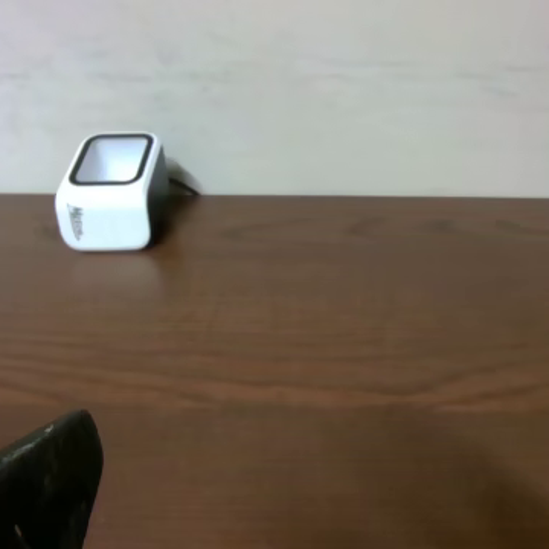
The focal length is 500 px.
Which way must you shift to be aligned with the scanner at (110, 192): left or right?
Left.
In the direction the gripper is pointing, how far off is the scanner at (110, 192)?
0.373 meters.
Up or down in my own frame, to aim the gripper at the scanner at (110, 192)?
Down.
